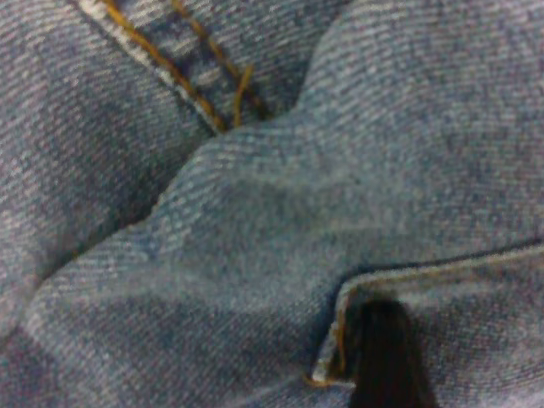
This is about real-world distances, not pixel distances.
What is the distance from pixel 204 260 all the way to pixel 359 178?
0.100 feet

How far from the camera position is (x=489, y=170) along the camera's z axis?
103mm

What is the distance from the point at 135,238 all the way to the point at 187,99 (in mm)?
26

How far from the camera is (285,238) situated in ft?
0.351

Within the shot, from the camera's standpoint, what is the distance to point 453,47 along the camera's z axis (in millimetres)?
96

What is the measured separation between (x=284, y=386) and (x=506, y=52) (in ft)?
0.235

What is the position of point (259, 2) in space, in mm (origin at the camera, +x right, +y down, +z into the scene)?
(-2, -34, 105)

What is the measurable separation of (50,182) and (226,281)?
3.5 centimetres

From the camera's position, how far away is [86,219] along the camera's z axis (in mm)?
111

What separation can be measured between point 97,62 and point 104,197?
0.93 inches

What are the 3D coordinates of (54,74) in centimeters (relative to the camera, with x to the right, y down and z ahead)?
(-3.6, -2.1, 10.3)

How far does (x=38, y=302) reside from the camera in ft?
0.371

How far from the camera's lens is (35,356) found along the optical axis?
0.113 meters

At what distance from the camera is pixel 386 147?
0.327 ft

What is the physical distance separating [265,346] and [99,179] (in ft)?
0.140

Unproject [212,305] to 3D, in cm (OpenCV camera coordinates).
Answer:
(-1.1, 1.8, 11.1)

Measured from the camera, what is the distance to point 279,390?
118mm

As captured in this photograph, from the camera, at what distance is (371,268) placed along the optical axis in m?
0.110
